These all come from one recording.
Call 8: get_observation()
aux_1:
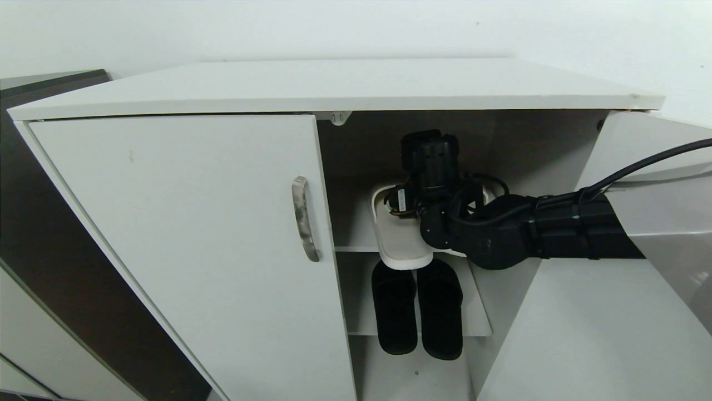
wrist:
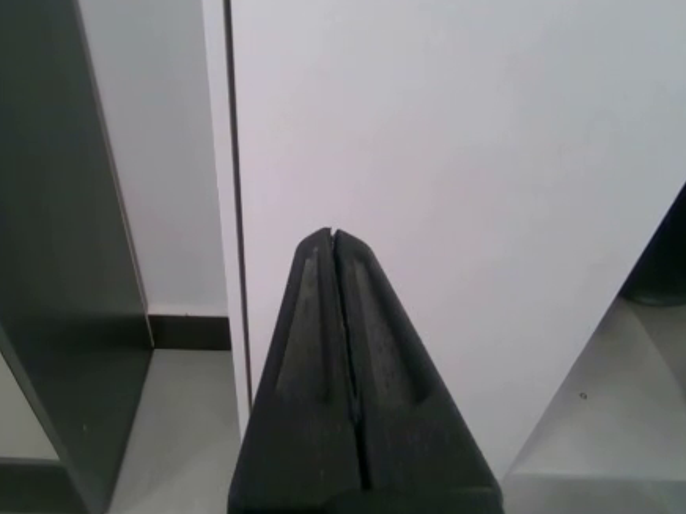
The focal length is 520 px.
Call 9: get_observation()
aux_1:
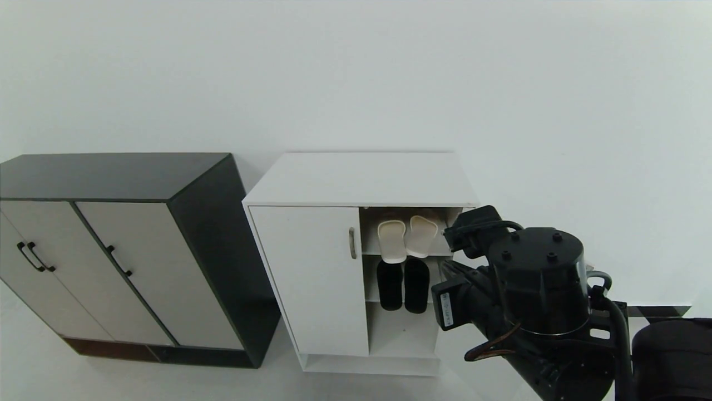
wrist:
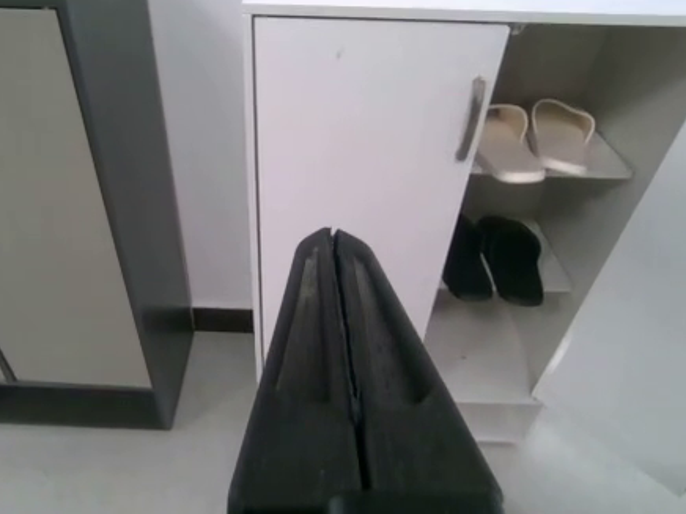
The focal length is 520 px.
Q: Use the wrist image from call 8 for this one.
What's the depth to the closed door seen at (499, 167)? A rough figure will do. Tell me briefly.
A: Roughly 0.27 m.
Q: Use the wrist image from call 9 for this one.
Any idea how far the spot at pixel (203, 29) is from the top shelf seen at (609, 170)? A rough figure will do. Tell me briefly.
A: approx 0.56 m
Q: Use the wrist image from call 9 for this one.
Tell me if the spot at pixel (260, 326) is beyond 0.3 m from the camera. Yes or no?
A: Yes.
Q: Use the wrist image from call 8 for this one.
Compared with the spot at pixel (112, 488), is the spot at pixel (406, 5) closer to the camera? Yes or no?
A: Yes.
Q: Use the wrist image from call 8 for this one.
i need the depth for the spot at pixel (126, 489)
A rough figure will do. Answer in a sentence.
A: I'd estimate 0.58 m.
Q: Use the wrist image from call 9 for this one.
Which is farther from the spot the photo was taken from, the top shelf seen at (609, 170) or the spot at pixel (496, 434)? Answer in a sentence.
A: The spot at pixel (496, 434) is the more distant one.
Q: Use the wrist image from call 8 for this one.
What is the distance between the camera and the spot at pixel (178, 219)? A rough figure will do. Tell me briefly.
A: Roughly 0.59 m from the viewpoint.
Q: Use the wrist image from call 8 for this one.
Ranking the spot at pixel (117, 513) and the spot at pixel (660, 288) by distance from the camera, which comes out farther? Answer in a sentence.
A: It would be the spot at pixel (117, 513).
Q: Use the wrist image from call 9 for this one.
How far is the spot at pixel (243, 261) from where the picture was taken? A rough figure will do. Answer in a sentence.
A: It's about 0.98 m away.
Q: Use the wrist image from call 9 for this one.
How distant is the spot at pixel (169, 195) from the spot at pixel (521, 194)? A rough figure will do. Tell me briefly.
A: roughly 0.58 m
